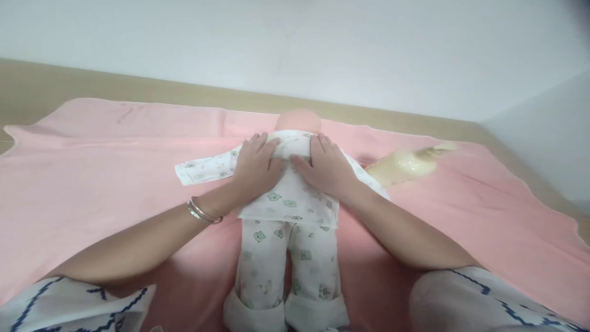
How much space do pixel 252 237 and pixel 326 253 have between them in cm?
11.6

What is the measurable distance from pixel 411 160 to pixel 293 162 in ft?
0.656

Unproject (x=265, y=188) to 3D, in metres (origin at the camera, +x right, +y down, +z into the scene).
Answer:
(-0.047, 0.047, 0.239)

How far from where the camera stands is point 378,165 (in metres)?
0.328

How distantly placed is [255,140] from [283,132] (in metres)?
0.060

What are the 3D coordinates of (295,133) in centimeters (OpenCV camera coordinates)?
(0.0, -8.7, 30.8)

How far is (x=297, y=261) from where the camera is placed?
232mm

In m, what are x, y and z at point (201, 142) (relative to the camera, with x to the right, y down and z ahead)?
(-0.228, -0.075, 0.352)

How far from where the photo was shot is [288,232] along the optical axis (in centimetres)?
25.8

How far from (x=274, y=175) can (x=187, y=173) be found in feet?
0.612

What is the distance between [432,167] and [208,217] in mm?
370

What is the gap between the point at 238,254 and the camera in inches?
9.52

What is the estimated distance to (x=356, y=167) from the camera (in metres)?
0.329

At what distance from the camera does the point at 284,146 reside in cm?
28.1

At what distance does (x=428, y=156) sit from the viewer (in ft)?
0.863

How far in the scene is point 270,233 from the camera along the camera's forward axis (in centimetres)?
22.9

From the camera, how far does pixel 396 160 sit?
296mm

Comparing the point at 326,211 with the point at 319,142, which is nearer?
the point at 326,211

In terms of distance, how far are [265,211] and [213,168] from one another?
6.12 inches
